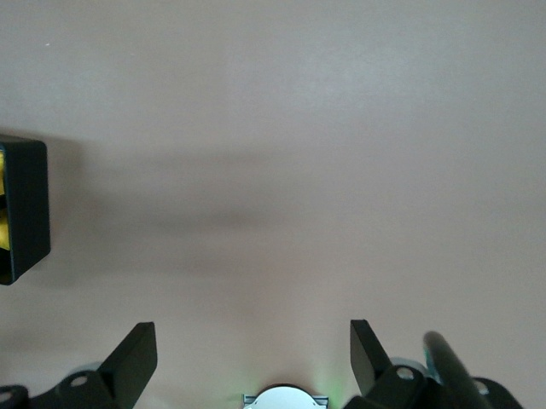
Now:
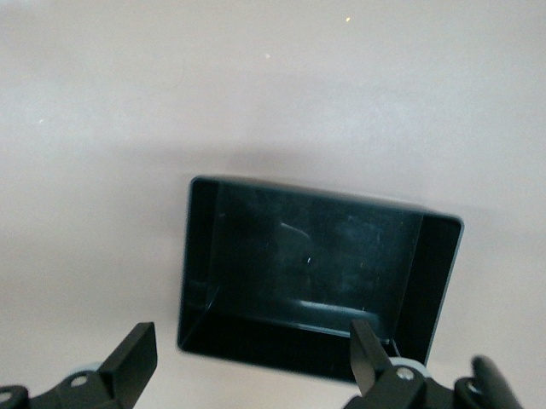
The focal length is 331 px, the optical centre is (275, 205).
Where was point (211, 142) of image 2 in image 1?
[211, 52]
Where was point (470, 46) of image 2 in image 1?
out of view
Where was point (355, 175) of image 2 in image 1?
[344, 71]
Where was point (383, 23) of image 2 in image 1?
out of view
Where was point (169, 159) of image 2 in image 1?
[174, 73]
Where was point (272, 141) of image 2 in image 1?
[267, 46]
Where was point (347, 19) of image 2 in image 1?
out of view
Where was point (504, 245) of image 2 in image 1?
[477, 124]
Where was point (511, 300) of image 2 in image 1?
[485, 174]
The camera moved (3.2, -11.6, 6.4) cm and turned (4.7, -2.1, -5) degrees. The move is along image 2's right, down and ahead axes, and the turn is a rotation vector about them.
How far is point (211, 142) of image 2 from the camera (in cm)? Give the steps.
In image 1: (211, 52)
Lens distortion: small
Corrected for the turn = (211, 52) rotated by (-4.7, 2.1, 5) degrees = (237, 80)
Parallax in y = 80 - 142 = -62 px
Pixels from centre = 80 - 205 = -125 px
Depth = (focal length * move down - pixels from centre * move ahead) / parallax = (331 * (-11.6) - (-125) * 6.4) / (-62) = (-3839.6 - (-800)) / (-62) = -3039.6 / (-62) = 49.0 cm
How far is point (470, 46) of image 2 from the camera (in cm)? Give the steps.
In image 1: out of view, so can't triangulate
Depth by eye ~ 42.5 cm
